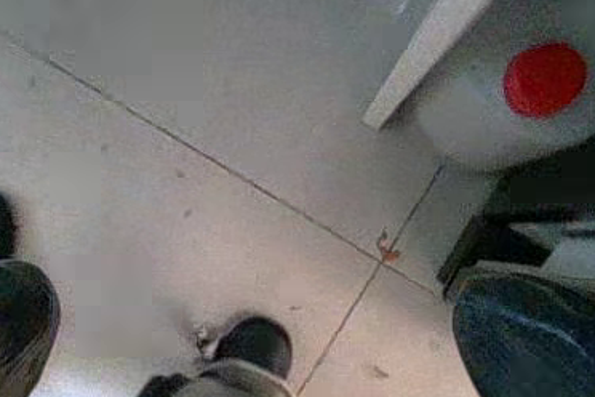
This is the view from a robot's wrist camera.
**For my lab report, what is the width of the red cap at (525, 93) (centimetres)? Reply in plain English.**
Measured across, the red cap at (525, 93) comes to 5.6cm.

